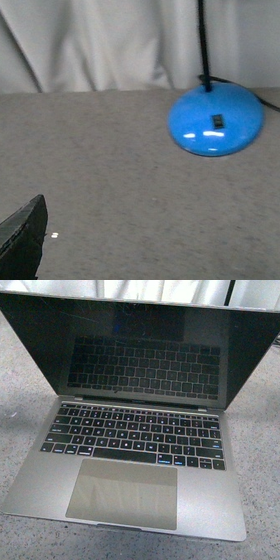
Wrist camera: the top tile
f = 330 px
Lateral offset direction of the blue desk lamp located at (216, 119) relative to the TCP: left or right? My answer: right.
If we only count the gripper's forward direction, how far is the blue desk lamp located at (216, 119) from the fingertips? Approximately 319 mm.
